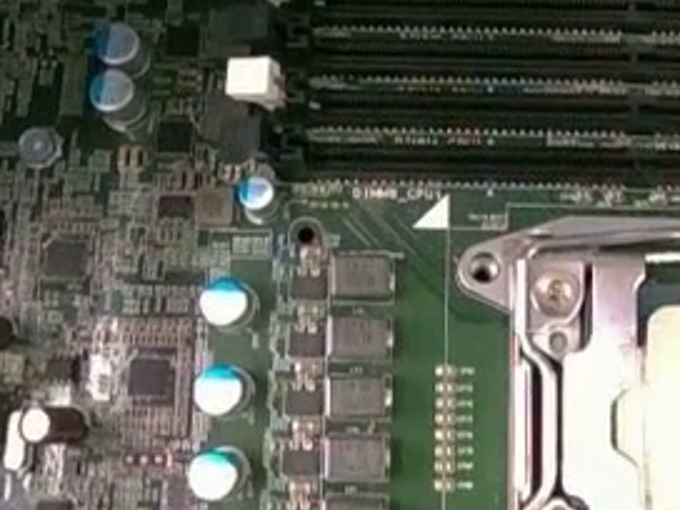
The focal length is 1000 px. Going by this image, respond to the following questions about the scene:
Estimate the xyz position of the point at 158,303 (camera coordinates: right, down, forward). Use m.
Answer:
(-0.032, 0.009, 0.182)

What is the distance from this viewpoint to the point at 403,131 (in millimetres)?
183

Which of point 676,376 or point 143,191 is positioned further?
point 143,191

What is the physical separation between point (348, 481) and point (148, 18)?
0.309ft

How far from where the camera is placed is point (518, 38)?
18.3 cm

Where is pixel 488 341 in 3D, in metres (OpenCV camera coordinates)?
(0.026, 0.015, 0.174)

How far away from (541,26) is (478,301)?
0.053 meters

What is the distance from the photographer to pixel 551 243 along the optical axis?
172 millimetres

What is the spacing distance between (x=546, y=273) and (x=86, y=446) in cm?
8.5

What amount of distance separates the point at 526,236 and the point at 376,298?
2.9 cm

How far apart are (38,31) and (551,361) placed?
11.4 cm

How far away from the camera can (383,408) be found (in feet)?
0.552

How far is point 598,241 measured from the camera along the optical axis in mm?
171

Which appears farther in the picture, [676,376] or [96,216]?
[96,216]

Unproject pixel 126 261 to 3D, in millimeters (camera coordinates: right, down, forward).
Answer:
(-38, 1, 184)

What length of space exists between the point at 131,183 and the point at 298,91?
1.38 inches

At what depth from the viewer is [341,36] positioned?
0.185 metres

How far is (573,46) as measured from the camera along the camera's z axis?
18.0 cm

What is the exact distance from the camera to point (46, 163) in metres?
0.187

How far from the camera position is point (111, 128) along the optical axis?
18.9 centimetres
